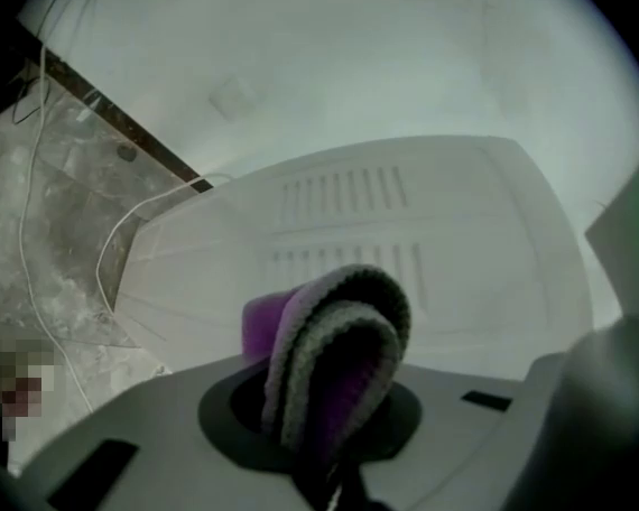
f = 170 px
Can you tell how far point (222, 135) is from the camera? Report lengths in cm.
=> 37.0 centimetres.
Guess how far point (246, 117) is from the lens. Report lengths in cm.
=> 33.1 centimetres.
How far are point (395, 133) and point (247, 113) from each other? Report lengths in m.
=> 0.366 metres.
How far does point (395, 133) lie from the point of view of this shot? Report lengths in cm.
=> 36.1 centimetres.
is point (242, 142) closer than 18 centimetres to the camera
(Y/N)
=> N.
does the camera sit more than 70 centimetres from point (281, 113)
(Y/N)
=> N.
